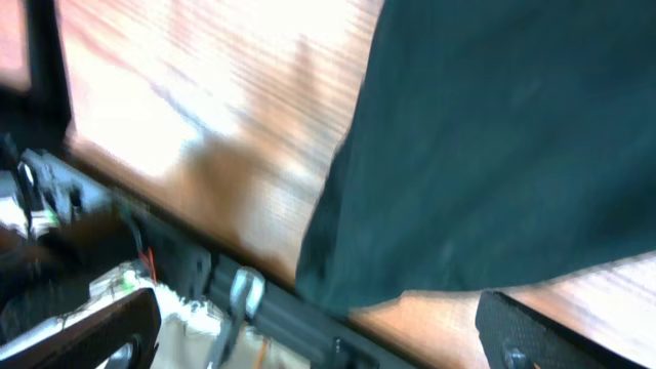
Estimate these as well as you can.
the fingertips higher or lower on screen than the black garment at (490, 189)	lower
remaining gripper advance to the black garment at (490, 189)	93 millimeters
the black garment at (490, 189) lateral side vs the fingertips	right
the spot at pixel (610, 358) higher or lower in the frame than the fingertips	lower
